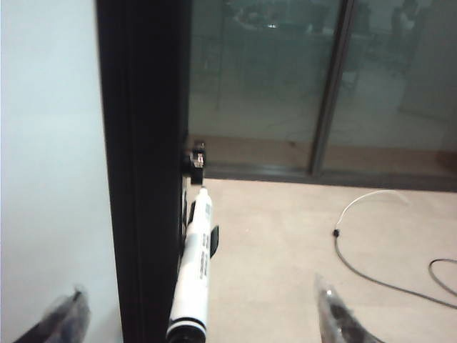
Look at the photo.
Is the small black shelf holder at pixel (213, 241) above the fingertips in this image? yes
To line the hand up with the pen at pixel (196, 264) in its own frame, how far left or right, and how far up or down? left by 0.9 cm and down by 3.8 cm
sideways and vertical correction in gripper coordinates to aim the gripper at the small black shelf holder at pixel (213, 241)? left by 0.4 cm and down by 5.2 cm
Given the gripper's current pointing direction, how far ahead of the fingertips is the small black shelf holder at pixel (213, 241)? roughly 7.7 cm
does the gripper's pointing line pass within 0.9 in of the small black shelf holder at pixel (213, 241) no
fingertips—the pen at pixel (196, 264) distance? roughly 6.1 cm
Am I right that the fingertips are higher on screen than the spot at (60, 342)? yes
